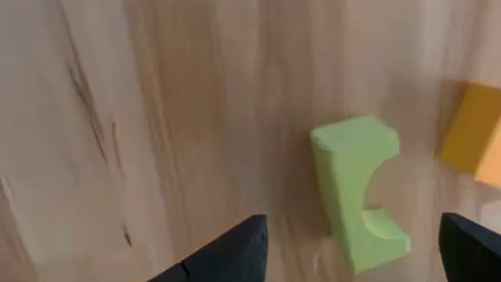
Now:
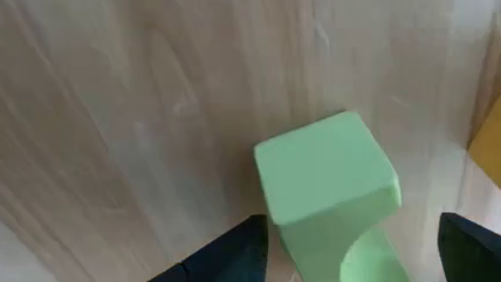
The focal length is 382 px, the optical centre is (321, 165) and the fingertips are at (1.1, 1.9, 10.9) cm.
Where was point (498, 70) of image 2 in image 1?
[449, 105]
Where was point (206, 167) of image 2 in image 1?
[278, 144]
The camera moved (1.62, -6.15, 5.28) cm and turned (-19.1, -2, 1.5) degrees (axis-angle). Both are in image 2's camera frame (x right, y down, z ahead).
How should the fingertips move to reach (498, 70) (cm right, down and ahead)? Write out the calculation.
Match in image 1: (449, 105)
Lens distortion: small
Corrected for the turn = (449, 105) rotated by (19.1, 2, -1.5) degrees = (477, -44)
Shift in y = -44 - 70 = -114 px
Pixels from centre = -44 - 165 = -209 px
Depth = (focal length * move down - pixels from centre * move ahead) / shift = (382 * (-6.15) - (-209) * 5.28) / (-114) = (-2349.3 - (-1103.52)) / (-114) = -1245.78 / (-114) = 10.9 cm
Right of the camera = (x - centre x) * depth / focal length = (498 - 321) * 10.9 / 382 = 5.1 cm
Down from the camera = (y - centre y) * depth / focal length = (70 - 165) * 10.9 / 382 = -2.7 cm
Offset = (right, down, depth) - fingertips = (5.1, -2.7, 10.9) - (1.1, 1.9, 10.9) = (4.0, -4.6, 0.0) cm
If I closed now, would that point be between the fingertips? no
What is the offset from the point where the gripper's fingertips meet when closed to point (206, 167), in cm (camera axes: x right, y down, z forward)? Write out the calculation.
Match in image 1: (278, 144)
Lens distortion: small
Corrected for the turn = (278, 144) rotated by (19.1, 2, -1.5) degrees = (286, 10)
Shift in y = 10 - 167 = -157 px
Pixels from centre = 10 - 165 = -155 px
Depth = (focal length * move down - pixels from centre * move ahead) / shift = (382 * (-6.15) - (-155) * 5.28) / (-157) = (-2349.3 - (-818.4)) / (-157) = -1530.9 / (-157) = 9.8 cm
Right of the camera = (x - centre x) * depth / focal length = (206 - 321) * 9.8 / 382 = -3.0 cm
Down from the camera = (y - centre y) * depth / focal length = (167 - 165) * 9.8 / 382 = 0.1 cm
Offset = (right, down, depth) - fingertips = (-3.0, 0.1, 9.8) - (1.1, 1.9, 10.9) = (-4.1, -1.8, -1.1) cm
If I closed now, would that point be between the fingertips? no
